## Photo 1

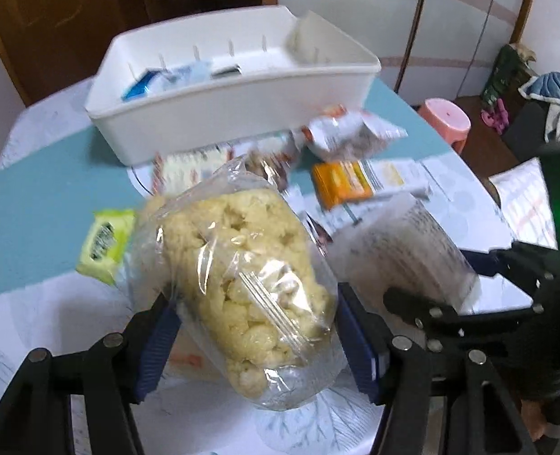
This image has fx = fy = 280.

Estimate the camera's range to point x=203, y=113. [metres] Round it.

0.24

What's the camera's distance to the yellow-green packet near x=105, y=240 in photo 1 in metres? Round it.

0.21

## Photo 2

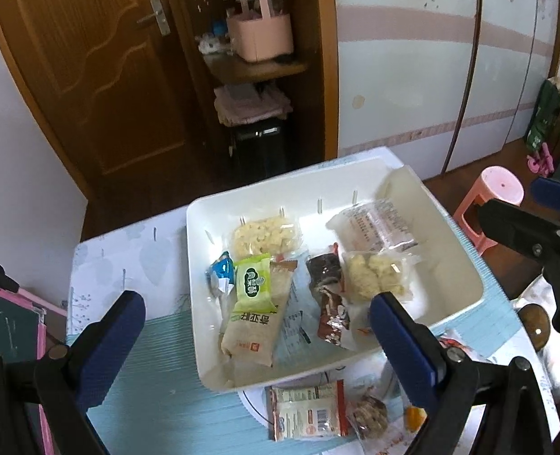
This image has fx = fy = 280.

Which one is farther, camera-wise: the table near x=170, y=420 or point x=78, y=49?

point x=78, y=49

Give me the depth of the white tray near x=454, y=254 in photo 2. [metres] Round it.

0.29

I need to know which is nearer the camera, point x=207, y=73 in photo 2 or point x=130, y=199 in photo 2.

point x=207, y=73 in photo 2

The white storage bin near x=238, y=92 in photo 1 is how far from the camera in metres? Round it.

0.23

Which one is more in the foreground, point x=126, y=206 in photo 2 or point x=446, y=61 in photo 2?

point x=446, y=61 in photo 2

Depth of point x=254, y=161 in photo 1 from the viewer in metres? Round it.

0.24

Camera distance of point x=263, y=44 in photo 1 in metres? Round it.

0.41

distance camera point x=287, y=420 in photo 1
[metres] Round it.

0.16

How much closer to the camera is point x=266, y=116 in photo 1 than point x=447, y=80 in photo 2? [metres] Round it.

0.62

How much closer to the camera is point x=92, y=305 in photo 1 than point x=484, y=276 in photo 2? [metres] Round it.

0.14

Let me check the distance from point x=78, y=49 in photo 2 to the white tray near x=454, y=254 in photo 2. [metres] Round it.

1.49

